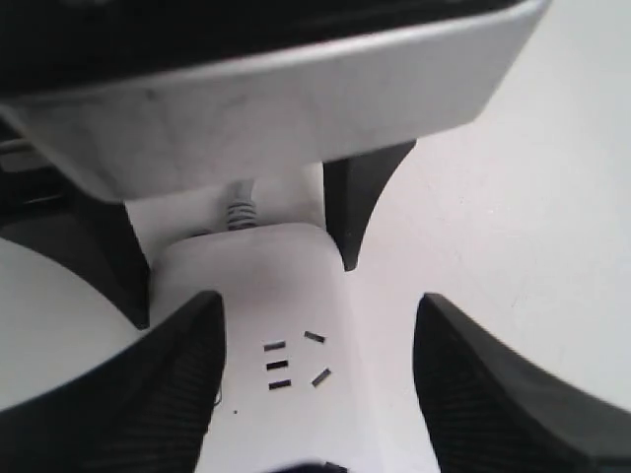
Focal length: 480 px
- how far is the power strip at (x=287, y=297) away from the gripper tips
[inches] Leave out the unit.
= 2.2
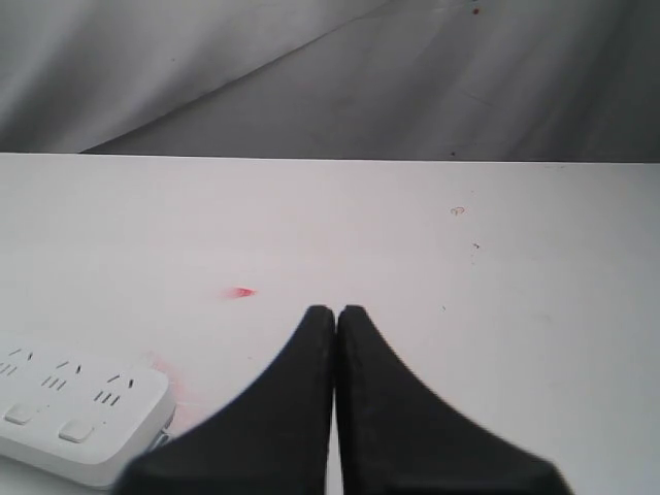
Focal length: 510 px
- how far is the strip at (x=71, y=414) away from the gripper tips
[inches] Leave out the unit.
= 9.7
